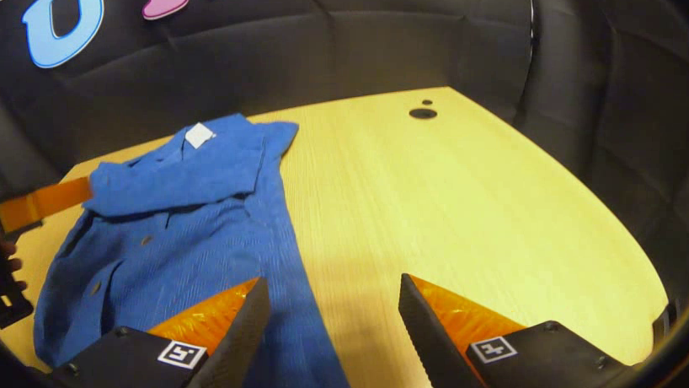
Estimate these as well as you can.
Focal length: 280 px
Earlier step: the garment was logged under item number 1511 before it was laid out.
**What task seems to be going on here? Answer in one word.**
Folding

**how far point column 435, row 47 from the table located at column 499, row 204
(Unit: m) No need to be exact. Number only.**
0.47

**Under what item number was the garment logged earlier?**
The garment was logged under item number 1511.

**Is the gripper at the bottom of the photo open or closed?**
It is open.

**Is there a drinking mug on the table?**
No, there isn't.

